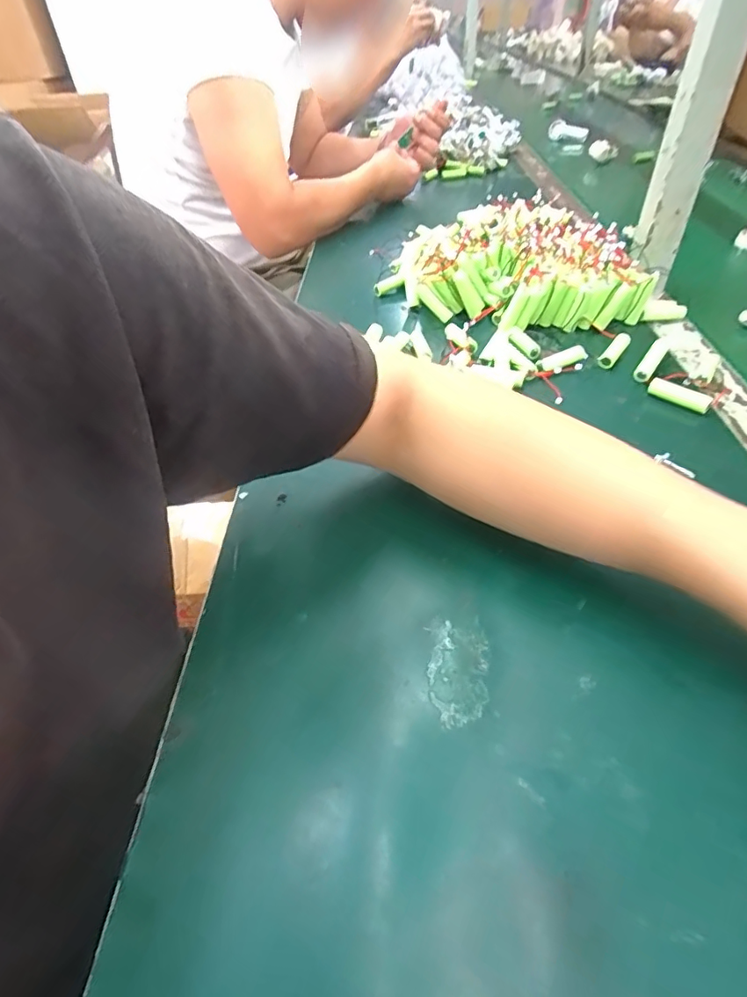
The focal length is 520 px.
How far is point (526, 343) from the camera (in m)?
0.514
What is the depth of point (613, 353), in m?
0.502
